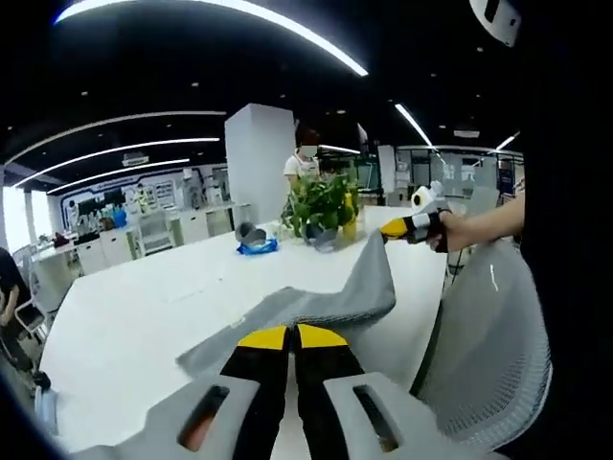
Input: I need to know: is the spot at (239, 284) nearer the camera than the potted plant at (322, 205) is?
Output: Yes.
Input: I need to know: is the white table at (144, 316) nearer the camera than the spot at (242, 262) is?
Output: Yes.
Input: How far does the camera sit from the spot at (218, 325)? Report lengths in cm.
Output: I'd say 38.6 cm.
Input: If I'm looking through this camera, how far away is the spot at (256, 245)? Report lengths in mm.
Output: Its depth is about 835 mm.
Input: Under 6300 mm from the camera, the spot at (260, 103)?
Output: Yes.
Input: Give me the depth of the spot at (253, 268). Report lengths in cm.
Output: The spot at (253, 268) sits about 68.5 cm away.
